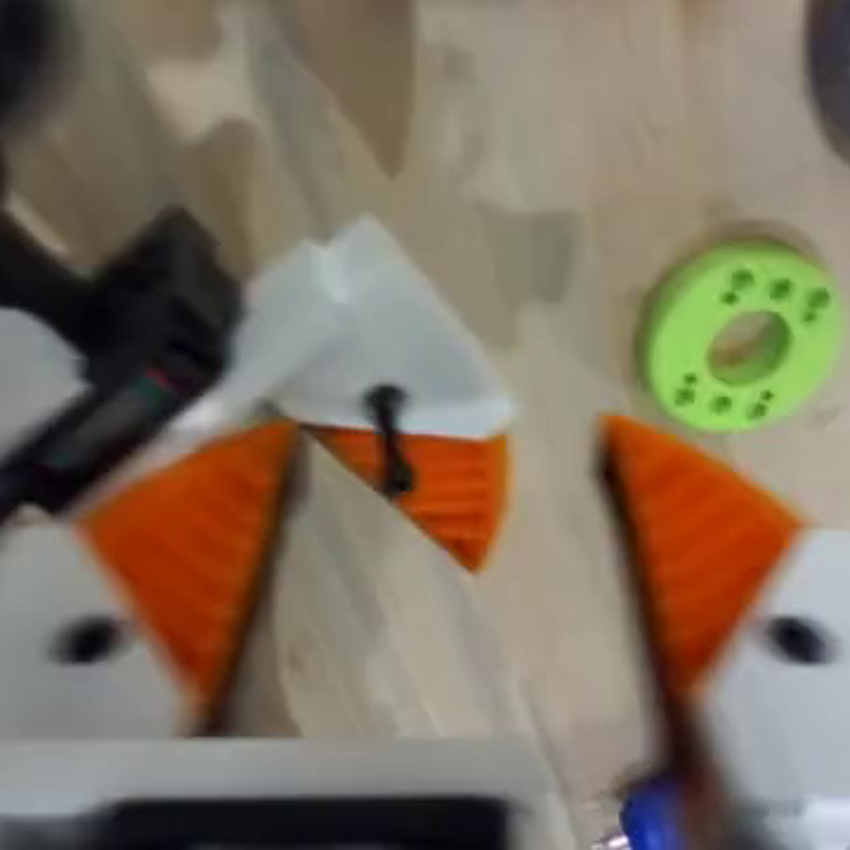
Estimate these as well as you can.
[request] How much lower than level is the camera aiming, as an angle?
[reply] 60 deg
